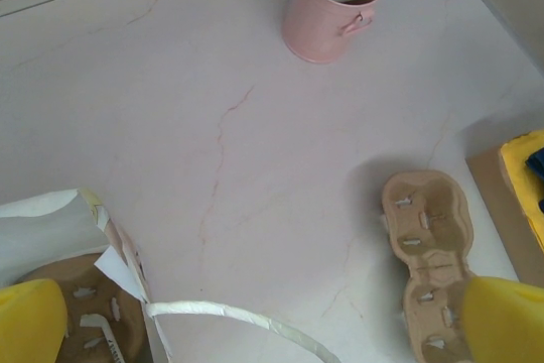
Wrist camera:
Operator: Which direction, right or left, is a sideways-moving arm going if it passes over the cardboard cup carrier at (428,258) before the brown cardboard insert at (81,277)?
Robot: left
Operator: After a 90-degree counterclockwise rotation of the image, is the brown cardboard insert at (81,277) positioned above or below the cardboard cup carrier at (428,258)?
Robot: below
